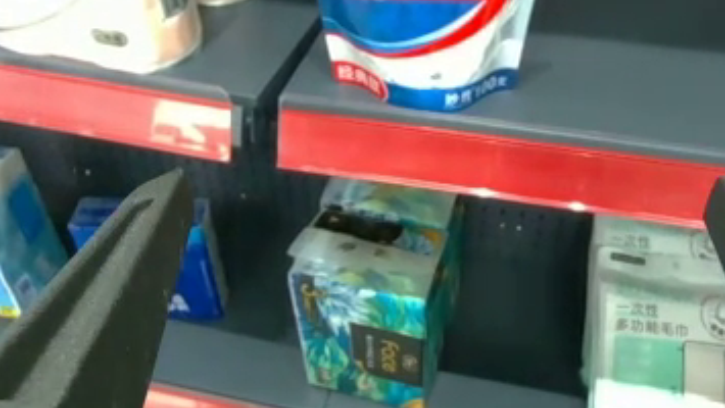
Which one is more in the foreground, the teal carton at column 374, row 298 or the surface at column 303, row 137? The surface at column 303, row 137
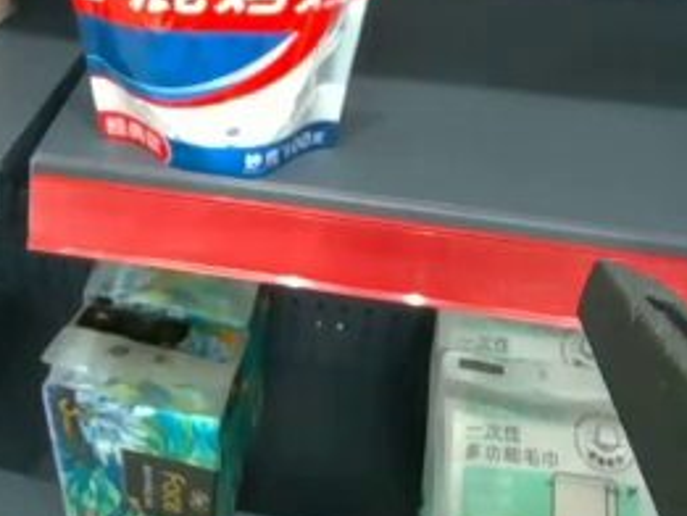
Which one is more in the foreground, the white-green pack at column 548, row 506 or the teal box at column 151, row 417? The teal box
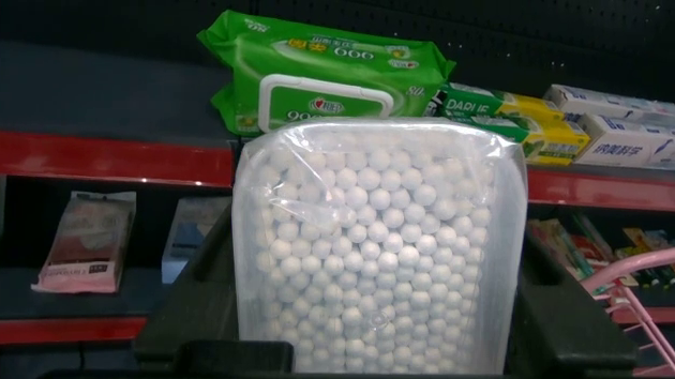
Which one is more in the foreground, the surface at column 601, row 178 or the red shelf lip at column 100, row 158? The red shelf lip at column 100, row 158
